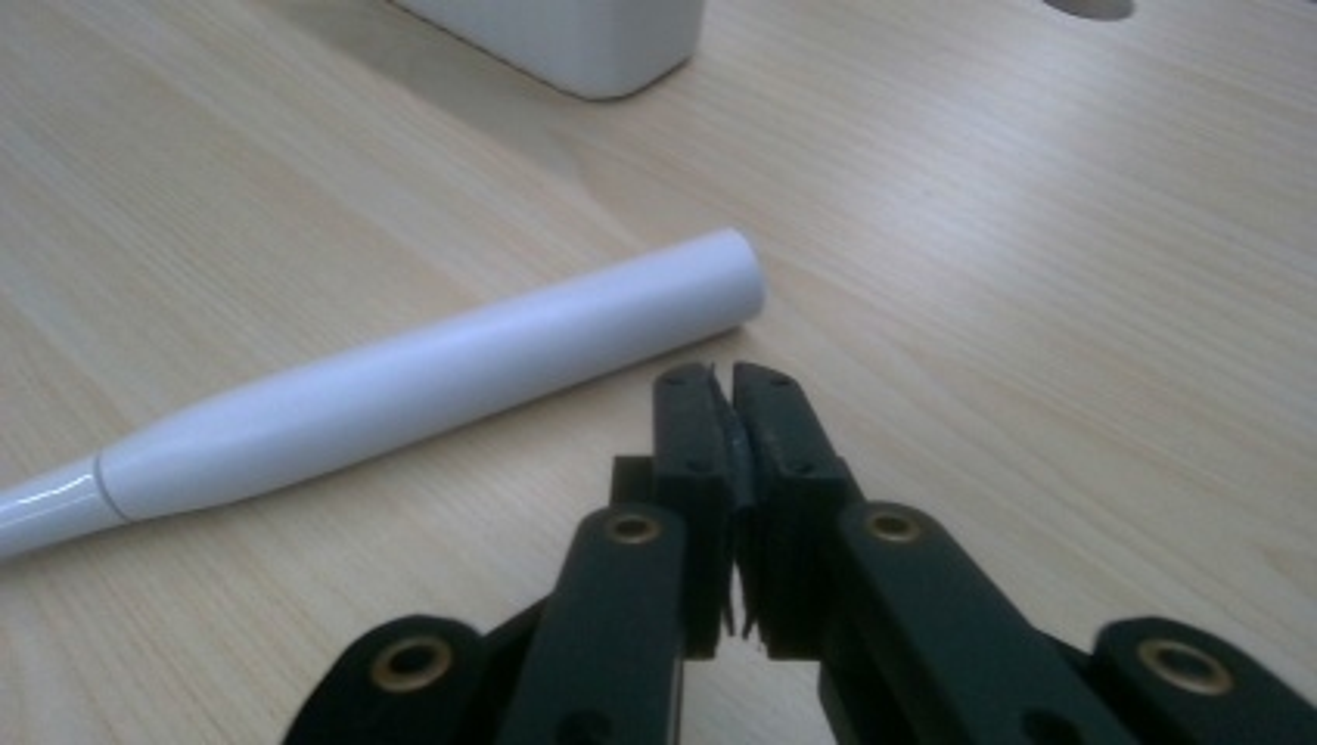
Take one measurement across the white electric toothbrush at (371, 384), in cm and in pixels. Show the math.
Actual size ~ 2.3 cm
Edges: (360, 349), (391, 447)
Size in the image = sqrt((391 - 360)**2 + (447 - 349)**2) = 103 px
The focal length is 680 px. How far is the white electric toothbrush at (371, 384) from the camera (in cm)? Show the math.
Distance = focal length * actual size / size in the image = 680 * 2.3 / 103 = 15.2 cm
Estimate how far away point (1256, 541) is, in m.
0.16
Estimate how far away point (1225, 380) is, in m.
0.19
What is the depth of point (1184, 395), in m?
0.19
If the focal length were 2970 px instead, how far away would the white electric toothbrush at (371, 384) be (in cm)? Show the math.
Distance = focal length * actual size / size in the image = 2970 * 2.3 / 103 = 66.3 cm
